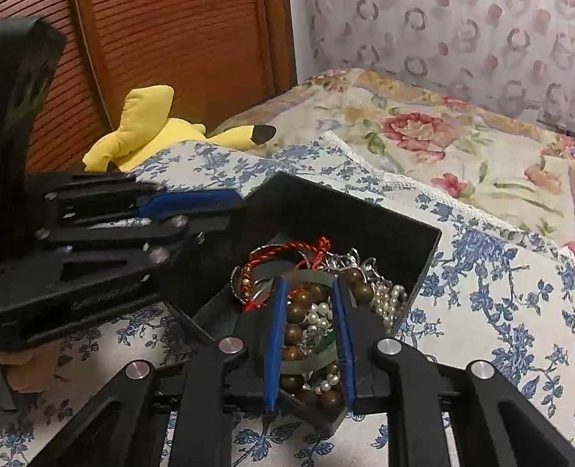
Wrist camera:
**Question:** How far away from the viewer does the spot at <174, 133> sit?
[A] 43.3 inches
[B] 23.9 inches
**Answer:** B

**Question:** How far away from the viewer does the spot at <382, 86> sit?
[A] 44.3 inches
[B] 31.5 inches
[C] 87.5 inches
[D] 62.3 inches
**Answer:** A

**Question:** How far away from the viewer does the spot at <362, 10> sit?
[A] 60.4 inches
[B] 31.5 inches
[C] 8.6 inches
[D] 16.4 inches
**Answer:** A

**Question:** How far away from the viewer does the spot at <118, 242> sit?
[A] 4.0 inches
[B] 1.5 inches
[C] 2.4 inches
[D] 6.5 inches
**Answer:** A

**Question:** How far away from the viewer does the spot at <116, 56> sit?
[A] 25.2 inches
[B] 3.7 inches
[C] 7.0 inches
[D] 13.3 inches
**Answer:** A

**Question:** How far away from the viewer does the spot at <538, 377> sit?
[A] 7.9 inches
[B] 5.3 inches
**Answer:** B

